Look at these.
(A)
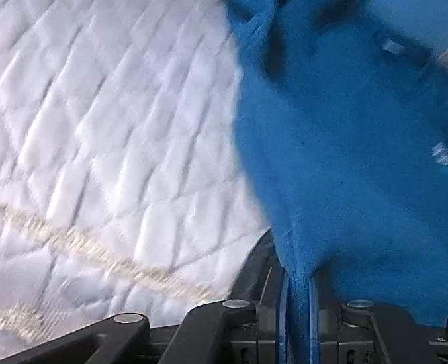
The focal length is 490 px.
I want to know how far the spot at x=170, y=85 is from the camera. approximately 0.376 metres
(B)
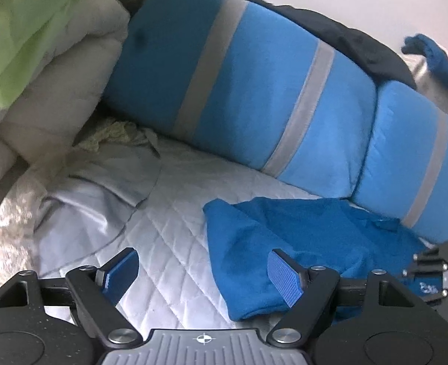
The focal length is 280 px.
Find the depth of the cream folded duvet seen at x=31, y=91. approximately 0.285 metres
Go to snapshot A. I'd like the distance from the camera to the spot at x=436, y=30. approximately 0.695 metres
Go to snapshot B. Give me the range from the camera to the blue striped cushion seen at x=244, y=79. approximately 0.485 metres
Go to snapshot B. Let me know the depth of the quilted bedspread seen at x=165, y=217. approximately 0.358 metres
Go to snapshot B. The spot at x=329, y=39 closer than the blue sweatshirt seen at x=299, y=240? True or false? false
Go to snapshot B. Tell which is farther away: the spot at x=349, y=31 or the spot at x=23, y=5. the spot at x=349, y=31
